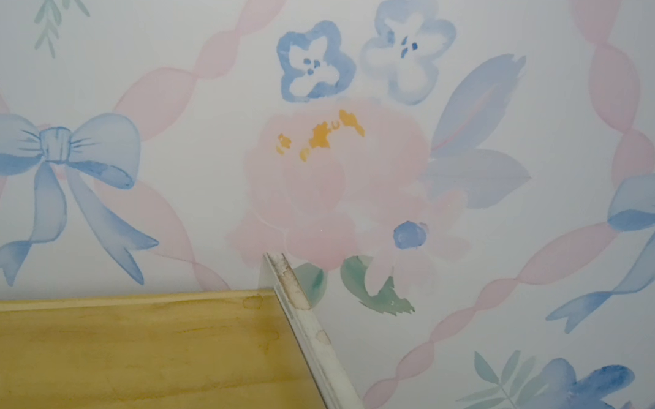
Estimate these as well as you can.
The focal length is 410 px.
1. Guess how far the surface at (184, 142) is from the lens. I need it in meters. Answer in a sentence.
The distance from the camera to the surface at (184, 142) is 0.340 m.
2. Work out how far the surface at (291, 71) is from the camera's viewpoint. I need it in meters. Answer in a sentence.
The surface at (291, 71) appears at a camera distance of 0.335 m.
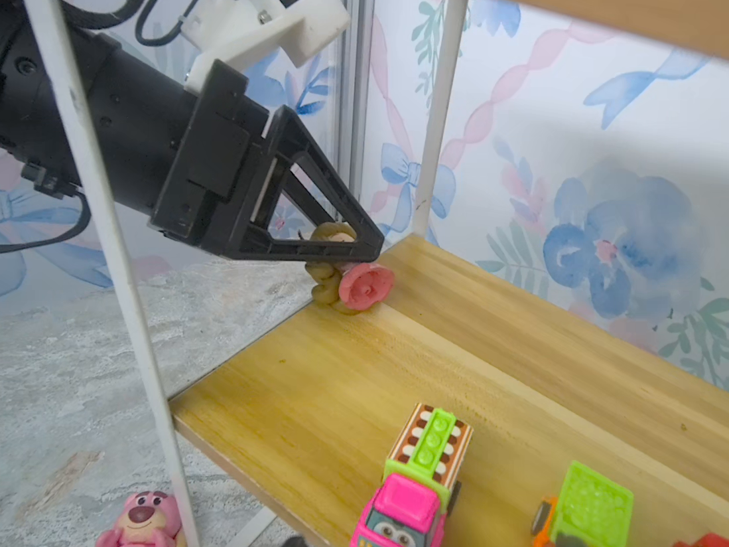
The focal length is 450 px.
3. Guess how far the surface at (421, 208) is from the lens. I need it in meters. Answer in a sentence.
The distance from the camera to the surface at (421, 208) is 0.319 m.
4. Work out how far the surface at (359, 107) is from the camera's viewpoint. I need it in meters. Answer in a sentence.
The surface at (359, 107) appears at a camera distance of 0.635 m.
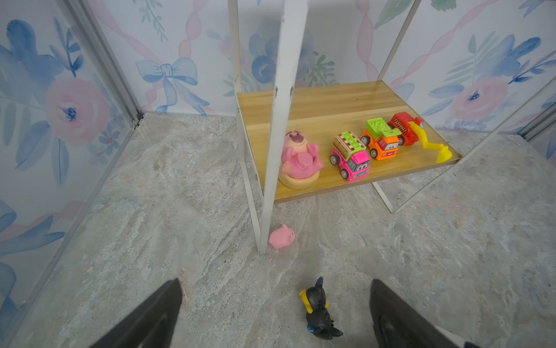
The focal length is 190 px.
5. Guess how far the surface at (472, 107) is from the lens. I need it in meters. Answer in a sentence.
The distance from the camera to the surface at (472, 107) is 0.566 m.
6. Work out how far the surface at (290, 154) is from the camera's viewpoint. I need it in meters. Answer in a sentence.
The surface at (290, 154) appears at a camera distance of 0.205 m.
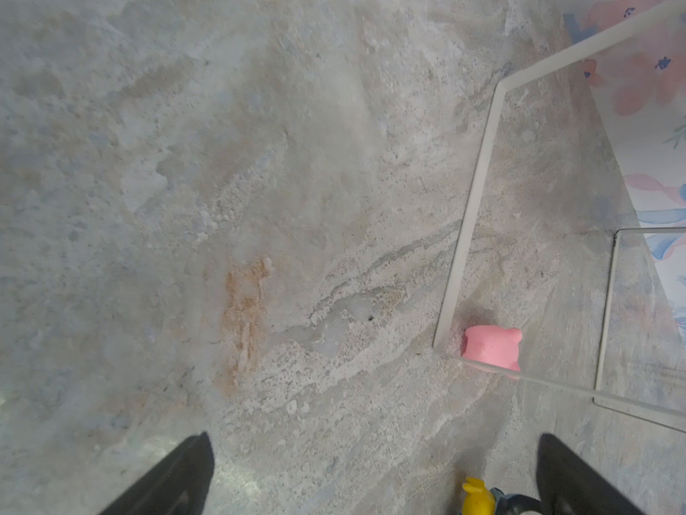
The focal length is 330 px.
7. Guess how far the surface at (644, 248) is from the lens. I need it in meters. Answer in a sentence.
The distance from the camera to the surface at (644, 248) is 0.464 m.
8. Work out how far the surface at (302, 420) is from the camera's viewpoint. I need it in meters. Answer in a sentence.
The surface at (302, 420) appears at a camera distance of 0.168 m.
